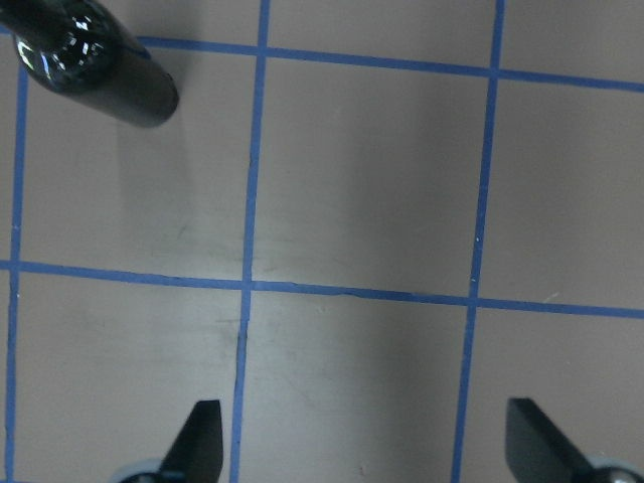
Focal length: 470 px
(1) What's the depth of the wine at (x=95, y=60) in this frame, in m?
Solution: Around 0.315 m.
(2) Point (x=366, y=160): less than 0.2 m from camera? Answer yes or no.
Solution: No
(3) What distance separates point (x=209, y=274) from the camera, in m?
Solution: It's 0.488 m away.
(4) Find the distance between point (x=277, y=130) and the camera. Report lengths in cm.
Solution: I'd say 48.0 cm.
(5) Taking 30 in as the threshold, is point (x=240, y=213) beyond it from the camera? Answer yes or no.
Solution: No
